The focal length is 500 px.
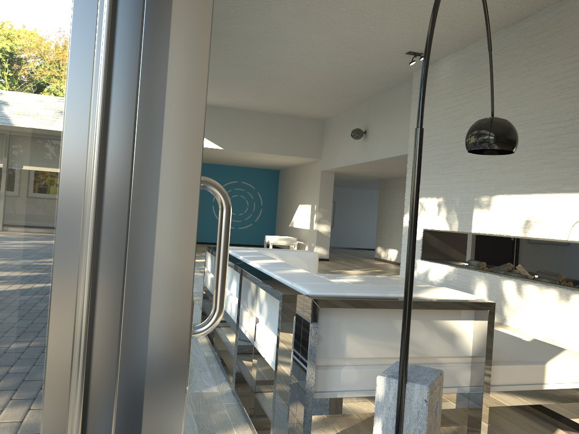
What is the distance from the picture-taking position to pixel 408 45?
19.6ft

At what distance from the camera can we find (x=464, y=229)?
18.6ft

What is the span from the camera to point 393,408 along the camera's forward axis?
1444 mm

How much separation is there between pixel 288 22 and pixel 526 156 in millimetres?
2848

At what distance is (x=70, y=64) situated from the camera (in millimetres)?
372

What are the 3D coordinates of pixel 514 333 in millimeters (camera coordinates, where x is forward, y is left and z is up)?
(2750, -1233, -673)

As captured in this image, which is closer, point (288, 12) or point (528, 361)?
point (528, 361)

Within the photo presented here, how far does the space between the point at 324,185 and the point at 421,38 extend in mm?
5409

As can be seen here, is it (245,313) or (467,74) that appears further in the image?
(467,74)

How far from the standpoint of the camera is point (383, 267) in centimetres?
1033

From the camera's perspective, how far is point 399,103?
302 inches

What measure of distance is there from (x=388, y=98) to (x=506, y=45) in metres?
2.92

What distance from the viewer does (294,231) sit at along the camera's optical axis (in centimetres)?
1238

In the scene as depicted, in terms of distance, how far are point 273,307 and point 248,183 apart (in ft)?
38.7

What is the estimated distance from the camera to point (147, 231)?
66 cm

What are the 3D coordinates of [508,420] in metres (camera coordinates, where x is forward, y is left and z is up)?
(2.46, -1.08, -1.03)

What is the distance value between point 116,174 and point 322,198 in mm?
10275

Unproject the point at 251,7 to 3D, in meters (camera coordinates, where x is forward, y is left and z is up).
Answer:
(5.17, 0.39, 2.10)

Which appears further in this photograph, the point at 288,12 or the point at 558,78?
the point at 288,12

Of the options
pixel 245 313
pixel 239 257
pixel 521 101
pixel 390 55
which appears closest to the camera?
pixel 245 313

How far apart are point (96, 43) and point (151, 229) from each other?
0.79ft

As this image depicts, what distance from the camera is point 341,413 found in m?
1.89

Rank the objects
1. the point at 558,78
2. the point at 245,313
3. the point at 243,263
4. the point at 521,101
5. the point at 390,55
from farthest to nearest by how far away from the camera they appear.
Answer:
the point at 390,55, the point at 521,101, the point at 558,78, the point at 243,263, the point at 245,313
